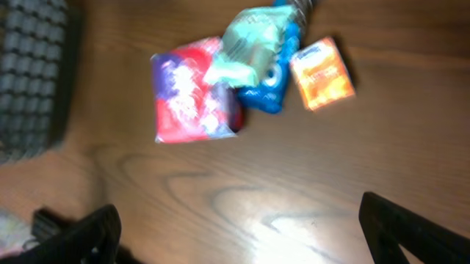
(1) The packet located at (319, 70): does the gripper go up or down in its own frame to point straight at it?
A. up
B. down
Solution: A
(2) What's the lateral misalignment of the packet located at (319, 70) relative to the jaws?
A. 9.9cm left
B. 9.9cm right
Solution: B
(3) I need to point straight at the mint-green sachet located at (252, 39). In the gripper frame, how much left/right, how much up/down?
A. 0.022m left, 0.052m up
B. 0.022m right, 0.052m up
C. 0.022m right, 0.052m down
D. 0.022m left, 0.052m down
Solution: B
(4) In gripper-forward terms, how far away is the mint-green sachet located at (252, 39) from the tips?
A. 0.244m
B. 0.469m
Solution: A
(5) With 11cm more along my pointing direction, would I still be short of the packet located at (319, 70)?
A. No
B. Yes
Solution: B
